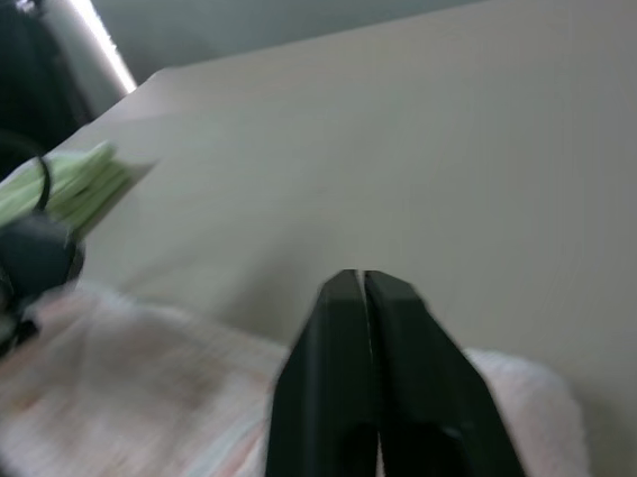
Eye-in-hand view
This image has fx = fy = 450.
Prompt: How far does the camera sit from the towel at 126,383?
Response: That's 0.242 m.

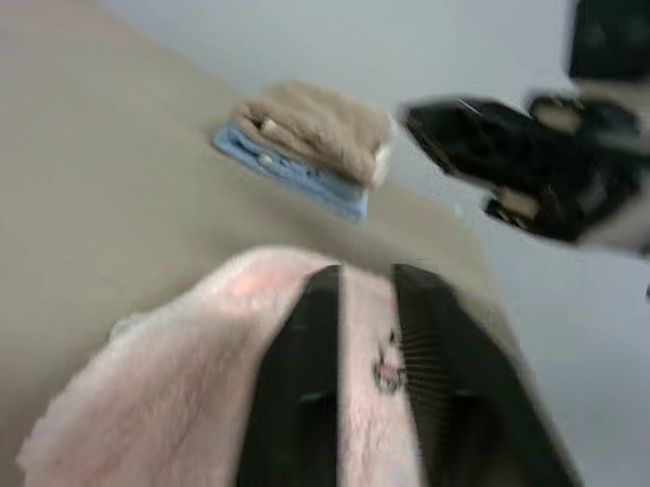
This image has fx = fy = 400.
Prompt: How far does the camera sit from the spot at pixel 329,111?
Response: That's 0.398 m.

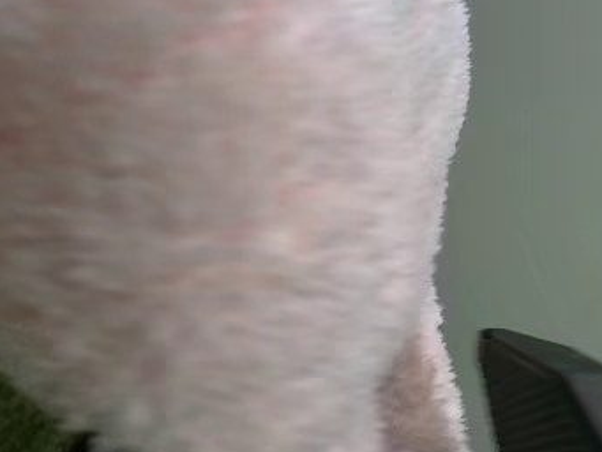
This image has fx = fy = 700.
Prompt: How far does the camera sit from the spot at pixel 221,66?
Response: That's 0.055 m.

